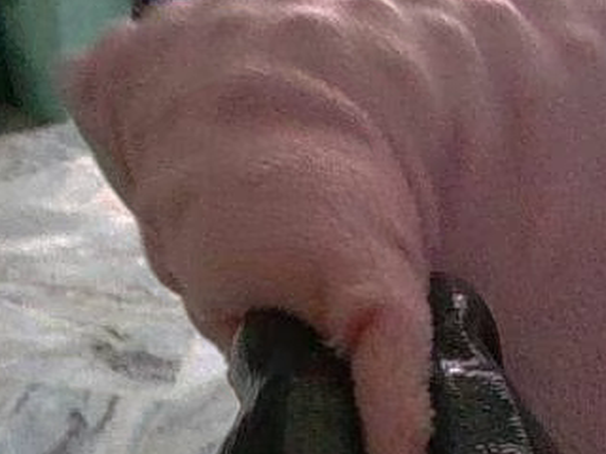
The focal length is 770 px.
1. How far does the camera sit from pixel x=601, y=430, in inches? Just the number.
3.7
2. Need to know the nearer one: pixel x=127, y=453 or pixel x=148, y=104.
pixel x=148, y=104
3. Which of these is closer to the viewer: pixel x=525, y=333 or pixel x=421, y=40?
pixel x=525, y=333
4. What distance is pixel x=478, y=186 from the camera at, in inches? Just the number.
4.5
5. From the camera, how far is pixel x=514, y=254, in inches? Just the number.
4.4
6. How far off is pixel x=478, y=186 from pixel x=148, y=104, in inches? Just the number.
2.1
7. Please compute the straight-line distance between pixel x=514, y=254 and pixel x=421, y=40. Answer in inches. Just the number.
1.6
